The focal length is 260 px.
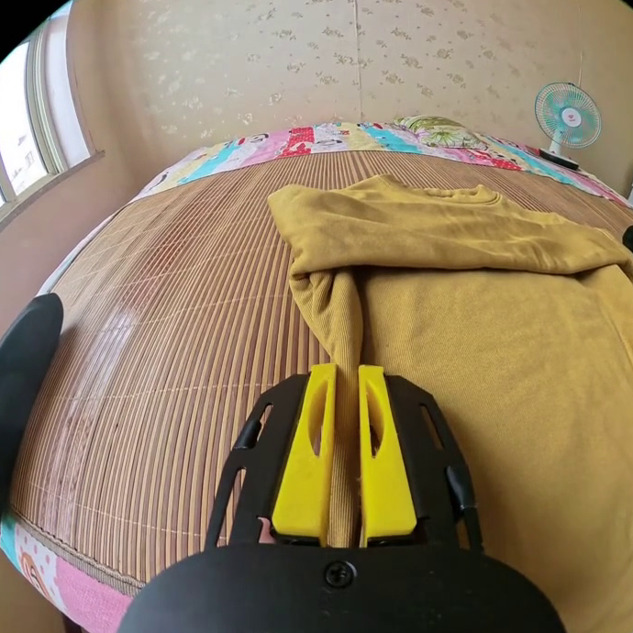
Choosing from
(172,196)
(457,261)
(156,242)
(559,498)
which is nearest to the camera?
(559,498)

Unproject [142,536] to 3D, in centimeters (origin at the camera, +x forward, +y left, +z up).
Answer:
(12.4, 14.0, -15.0)

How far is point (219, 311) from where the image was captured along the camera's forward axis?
10.99 inches

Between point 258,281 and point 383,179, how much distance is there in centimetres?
30.2

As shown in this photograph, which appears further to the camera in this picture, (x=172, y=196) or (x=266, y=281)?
(x=172, y=196)

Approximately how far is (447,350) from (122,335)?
1.226 ft

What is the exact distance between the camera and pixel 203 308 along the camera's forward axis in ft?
0.948

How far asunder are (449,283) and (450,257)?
0.102 feet

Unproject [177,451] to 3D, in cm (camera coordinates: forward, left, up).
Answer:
(17.1, 11.3, -9.9)

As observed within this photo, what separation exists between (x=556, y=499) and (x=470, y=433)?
0.083 metres

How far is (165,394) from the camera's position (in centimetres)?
21.2

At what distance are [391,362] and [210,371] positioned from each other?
15.7 cm

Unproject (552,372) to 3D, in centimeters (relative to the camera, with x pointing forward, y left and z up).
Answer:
(16.0, -20.2, -3.7)

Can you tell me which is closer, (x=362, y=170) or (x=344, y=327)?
(x=344, y=327)

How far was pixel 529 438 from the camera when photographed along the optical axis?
0.128 metres

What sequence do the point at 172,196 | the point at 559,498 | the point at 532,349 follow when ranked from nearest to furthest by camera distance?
the point at 559,498, the point at 532,349, the point at 172,196

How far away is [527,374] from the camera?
0.163 meters

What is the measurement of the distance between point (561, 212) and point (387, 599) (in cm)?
83.3

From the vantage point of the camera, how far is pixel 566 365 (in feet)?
0.530

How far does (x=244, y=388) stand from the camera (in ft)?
0.668

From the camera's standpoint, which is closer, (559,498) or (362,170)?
(559,498)

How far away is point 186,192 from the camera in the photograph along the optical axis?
738 mm

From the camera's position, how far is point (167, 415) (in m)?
0.197
